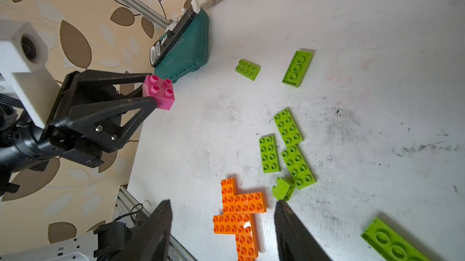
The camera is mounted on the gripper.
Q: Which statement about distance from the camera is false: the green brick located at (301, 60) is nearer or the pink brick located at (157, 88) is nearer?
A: the green brick is nearer
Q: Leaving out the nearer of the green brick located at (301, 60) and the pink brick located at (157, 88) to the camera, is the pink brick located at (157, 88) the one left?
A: no
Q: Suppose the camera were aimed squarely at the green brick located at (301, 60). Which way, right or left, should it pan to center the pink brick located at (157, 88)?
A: left
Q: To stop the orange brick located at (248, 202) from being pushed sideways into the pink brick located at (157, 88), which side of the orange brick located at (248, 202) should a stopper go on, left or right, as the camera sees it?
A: left
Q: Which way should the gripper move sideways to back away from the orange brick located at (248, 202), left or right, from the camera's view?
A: left
